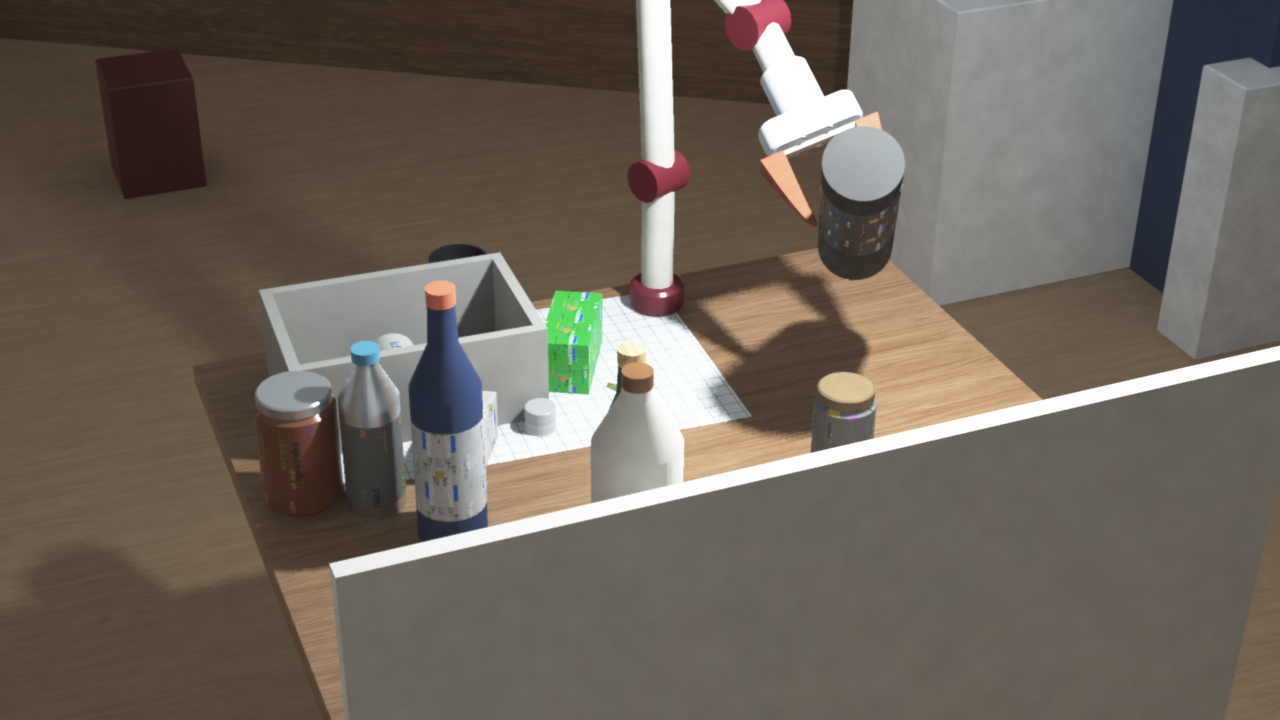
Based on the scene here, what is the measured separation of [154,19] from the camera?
5.246 meters

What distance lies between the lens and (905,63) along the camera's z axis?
12.922 feet

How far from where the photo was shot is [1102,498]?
5.884ft

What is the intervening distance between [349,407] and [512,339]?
25.0cm

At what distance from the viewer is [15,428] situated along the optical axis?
3620mm

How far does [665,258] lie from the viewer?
2.390 meters

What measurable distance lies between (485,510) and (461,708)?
40.7 cm

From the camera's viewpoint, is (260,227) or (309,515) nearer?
(309,515)

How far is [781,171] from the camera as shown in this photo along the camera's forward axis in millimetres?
2135

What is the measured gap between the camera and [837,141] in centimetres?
198.8

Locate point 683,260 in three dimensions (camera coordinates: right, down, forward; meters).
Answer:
(0.099, -0.227, 4.239)

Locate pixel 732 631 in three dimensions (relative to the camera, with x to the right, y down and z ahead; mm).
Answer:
(84, 247, 1690)

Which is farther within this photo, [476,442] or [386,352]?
[386,352]

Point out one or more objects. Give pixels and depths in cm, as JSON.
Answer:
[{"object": "cylinder", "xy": [540, 417], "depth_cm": 216.0}]

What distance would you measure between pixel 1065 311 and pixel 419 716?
2.730 meters

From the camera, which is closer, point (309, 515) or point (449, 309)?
point (449, 309)

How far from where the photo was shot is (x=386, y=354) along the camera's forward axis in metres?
2.098

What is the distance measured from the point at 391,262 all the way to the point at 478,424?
2.346 meters
